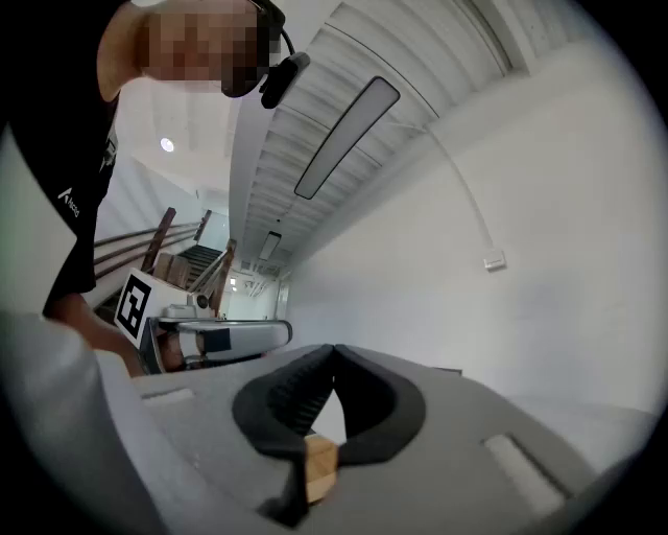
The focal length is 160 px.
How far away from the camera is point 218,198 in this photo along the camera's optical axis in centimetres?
380.2

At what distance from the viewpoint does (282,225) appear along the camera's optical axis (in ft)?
8.76

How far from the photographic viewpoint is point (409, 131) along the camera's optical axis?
1.09 m

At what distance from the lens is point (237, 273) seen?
15.221 ft

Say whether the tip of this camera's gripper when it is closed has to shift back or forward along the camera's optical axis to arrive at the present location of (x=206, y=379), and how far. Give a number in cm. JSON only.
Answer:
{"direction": "back", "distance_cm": 6.5}

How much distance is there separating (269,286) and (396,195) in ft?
14.99

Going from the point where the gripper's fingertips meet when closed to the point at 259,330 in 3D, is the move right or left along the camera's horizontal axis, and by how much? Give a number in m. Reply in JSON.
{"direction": "left", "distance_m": 0.059}

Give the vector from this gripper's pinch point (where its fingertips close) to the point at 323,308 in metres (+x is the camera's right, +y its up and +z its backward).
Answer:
(-0.130, -0.454, -1.695)

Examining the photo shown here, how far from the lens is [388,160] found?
1.40 meters

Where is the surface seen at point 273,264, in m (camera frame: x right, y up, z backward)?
(-1.660, 0.020, -4.128)

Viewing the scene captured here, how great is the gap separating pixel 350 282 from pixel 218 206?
5103 mm

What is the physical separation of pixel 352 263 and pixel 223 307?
497.0cm

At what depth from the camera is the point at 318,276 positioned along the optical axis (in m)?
2.13

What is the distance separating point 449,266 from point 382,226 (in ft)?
2.23

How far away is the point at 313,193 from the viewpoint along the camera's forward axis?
4.903ft

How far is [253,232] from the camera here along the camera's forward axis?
295.4 cm

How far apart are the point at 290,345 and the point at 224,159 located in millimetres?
4049

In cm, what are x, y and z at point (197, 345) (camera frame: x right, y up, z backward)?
(-11.1, -6.5, -9.5)

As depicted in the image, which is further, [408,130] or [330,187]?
[330,187]

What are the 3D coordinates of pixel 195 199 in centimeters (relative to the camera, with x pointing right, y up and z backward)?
(-421.2, 201.8, -361.6)

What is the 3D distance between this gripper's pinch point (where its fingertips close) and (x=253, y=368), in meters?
0.06

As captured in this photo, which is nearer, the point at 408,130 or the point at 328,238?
the point at 408,130

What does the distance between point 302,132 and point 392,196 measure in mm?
1049

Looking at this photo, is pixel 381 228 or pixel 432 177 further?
pixel 381 228

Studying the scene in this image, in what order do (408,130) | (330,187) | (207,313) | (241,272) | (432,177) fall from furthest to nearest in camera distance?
(241,272) > (330,187) > (408,130) > (432,177) > (207,313)

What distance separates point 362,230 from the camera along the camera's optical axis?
4.989ft

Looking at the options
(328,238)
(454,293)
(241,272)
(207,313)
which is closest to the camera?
(207,313)
